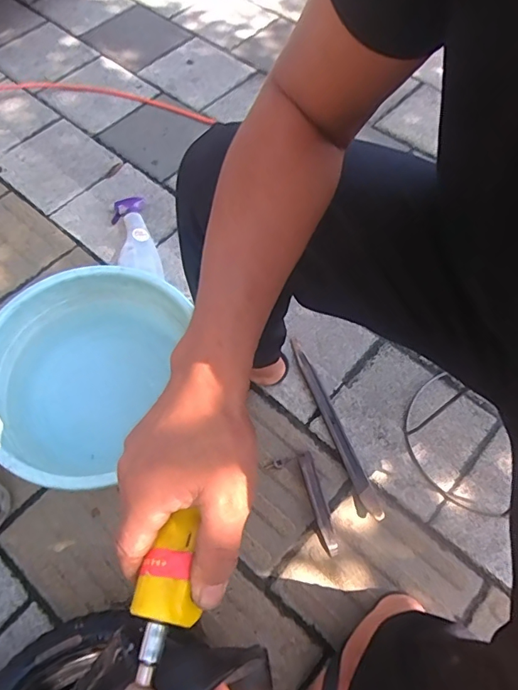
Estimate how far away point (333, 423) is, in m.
0.819
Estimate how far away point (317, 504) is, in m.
0.763
